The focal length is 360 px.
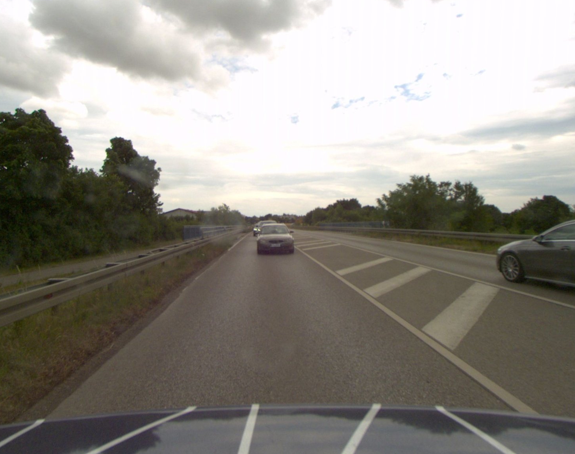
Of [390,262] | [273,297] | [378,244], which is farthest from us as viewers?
[378,244]

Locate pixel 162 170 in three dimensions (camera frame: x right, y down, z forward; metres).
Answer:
(-8.82, -3.92, 24.22)

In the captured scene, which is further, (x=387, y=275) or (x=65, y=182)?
(x=65, y=182)

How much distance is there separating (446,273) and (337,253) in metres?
6.99

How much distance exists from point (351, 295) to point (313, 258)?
7586 mm

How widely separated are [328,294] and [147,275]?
4.78 m

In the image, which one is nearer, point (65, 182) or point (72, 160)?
point (72, 160)

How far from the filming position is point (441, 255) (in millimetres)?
15482

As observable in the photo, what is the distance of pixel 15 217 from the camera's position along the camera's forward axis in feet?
48.9

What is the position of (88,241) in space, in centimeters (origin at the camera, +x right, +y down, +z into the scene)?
(-1030, 78, 1763)

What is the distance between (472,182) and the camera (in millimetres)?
30553

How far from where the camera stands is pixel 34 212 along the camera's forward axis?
1733 cm

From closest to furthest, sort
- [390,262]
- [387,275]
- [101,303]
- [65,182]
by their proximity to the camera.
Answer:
[101,303], [387,275], [390,262], [65,182]

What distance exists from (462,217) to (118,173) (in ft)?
84.5

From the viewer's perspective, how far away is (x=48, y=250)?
51.5 feet

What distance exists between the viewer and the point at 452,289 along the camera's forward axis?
27.5 feet

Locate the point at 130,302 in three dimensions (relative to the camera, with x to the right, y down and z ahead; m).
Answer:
(-3.00, 1.43, 6.56)

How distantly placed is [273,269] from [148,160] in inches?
606

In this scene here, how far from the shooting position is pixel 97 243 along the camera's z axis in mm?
18292

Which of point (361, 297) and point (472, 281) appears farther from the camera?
point (472, 281)

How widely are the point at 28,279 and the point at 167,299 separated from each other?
27.0ft

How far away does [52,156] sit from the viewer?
50.6ft

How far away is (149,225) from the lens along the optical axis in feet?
78.0
